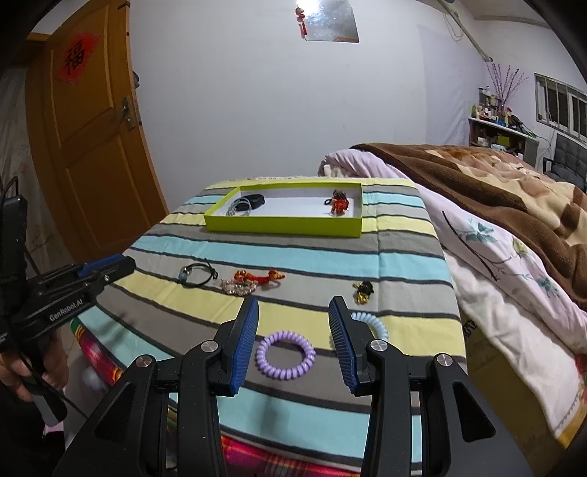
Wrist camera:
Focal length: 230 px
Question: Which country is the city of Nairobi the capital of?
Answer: Nairobi is the capital of Kenya.

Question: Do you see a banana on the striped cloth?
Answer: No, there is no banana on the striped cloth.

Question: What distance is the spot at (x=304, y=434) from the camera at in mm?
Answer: ~127 millimetres

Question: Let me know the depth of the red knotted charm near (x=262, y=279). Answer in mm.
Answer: ~273 millimetres

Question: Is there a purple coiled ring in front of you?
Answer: Yes, there is.

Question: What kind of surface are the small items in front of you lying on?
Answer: They are lying on a table covered with a striped cloth.

